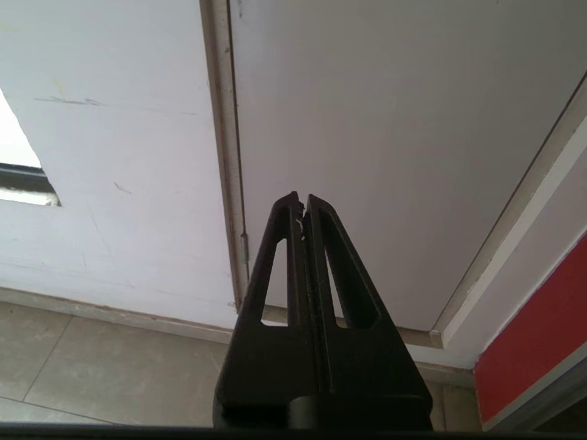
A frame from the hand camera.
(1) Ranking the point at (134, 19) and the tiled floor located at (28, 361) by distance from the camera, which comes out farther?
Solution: the tiled floor located at (28, 361)
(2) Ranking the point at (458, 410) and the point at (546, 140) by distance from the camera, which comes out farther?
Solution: the point at (458, 410)
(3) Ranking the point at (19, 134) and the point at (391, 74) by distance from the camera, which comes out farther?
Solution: the point at (19, 134)
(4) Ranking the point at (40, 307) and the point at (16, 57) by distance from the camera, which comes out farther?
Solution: the point at (40, 307)
